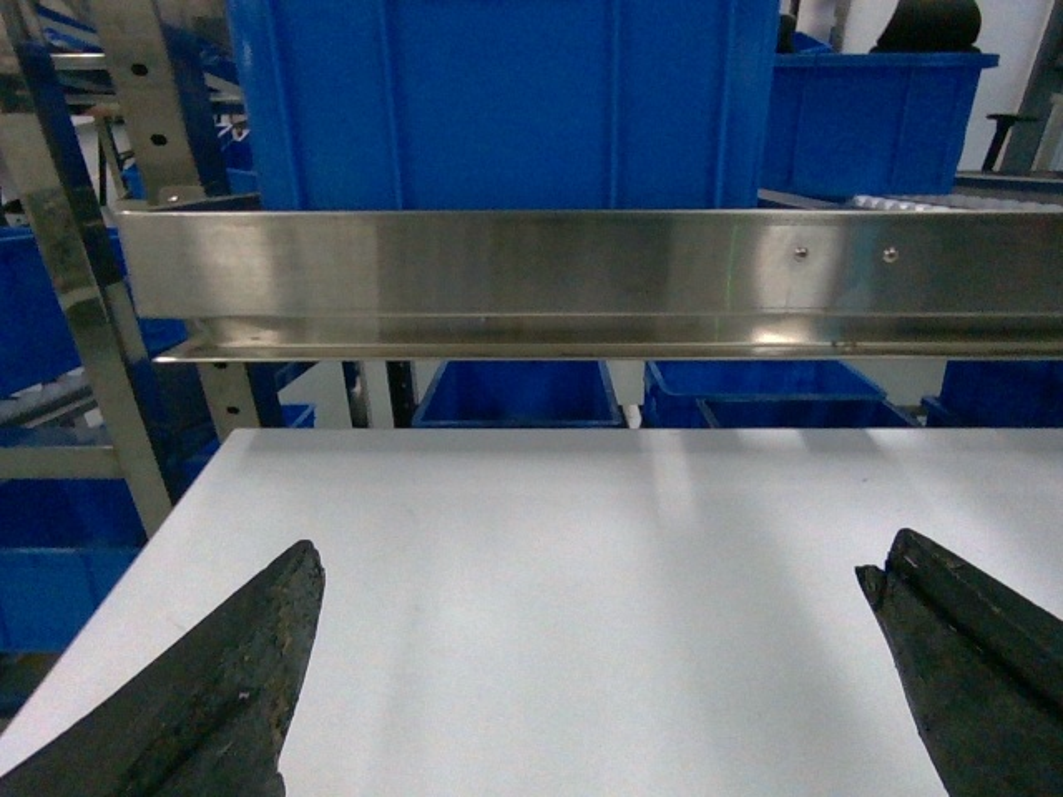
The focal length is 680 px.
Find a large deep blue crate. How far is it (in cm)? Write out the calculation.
Location: (497, 100)
Edges: (246, 104), (768, 104)
Span in the image = 768 − 246 = 522 px
Physical span ≈ 32.3 cm
Depth = focal length × physical span / span in the image = 680 × 32.3 / 522 = 42.1 cm
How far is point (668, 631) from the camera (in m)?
0.36
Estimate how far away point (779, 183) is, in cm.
93.0
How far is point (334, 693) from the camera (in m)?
0.33
